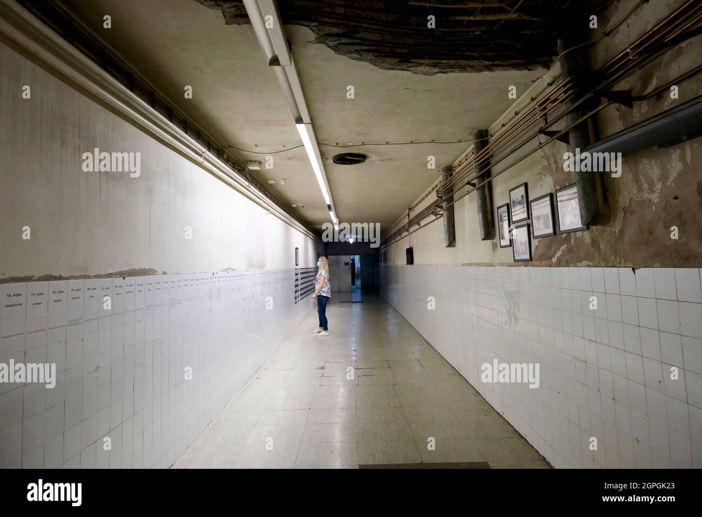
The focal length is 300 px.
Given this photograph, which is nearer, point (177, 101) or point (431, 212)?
point (177, 101)

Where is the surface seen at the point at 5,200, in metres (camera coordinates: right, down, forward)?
(-1.40, -0.24, 1.20)

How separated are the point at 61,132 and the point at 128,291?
2.97 feet

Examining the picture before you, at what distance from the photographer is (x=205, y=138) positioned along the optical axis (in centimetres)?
315

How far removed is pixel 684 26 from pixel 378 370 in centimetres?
402

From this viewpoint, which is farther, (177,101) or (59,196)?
(177,101)

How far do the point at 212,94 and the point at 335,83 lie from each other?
1022 millimetres

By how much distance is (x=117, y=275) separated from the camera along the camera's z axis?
1.76 metres

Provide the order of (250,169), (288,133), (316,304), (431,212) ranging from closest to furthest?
1. (288,133)
2. (250,169)
3. (431,212)
4. (316,304)

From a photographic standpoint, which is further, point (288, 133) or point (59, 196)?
point (288, 133)

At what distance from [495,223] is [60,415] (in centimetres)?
353

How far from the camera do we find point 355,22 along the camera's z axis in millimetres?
1758

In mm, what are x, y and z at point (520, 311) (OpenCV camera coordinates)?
(1465, 454, 2559)

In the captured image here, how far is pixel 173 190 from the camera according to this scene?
93.7 inches

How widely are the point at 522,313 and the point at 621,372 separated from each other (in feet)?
3.03

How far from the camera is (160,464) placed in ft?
6.86

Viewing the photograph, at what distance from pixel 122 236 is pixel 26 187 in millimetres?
563

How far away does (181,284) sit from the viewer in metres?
2.43

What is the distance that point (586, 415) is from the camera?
72.9 inches

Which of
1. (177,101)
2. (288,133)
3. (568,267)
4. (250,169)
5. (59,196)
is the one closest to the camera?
(59,196)

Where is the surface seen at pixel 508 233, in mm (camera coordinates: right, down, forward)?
(1498, -233, 2812)

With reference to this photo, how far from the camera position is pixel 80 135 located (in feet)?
5.14

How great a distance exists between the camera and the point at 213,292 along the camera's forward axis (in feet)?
9.75
